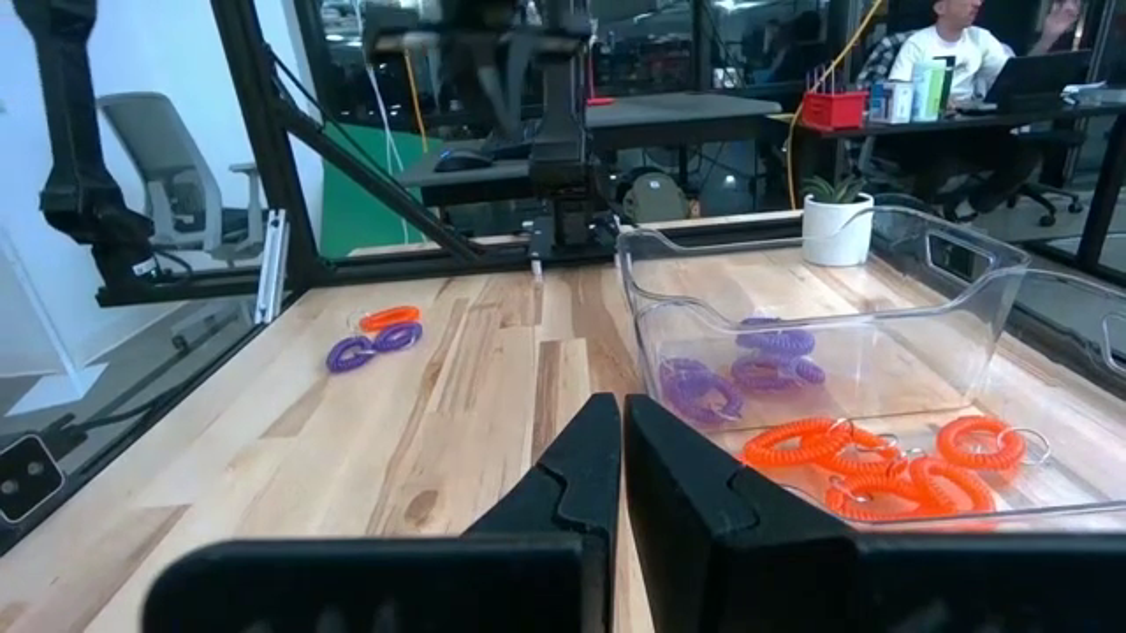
Q1. Mirror this picture across its horizontal midline: is the purple coil near <783, 341> now left or right of centre?
A1. Right

Q2. To get the purple coil near <783, 341> out of the picture by the shortest sideways route, do I slide it left or right?
A2. Right

Q3. Which direction, right or left, would you tug the orange spring keychain near <822, 433> to get it nearer the middle of the image?
A3. Left

Q4. If this photo were rotated 180 degrees, would the orange spring keychain near <822, 433> end up left of centre?
A4. Yes

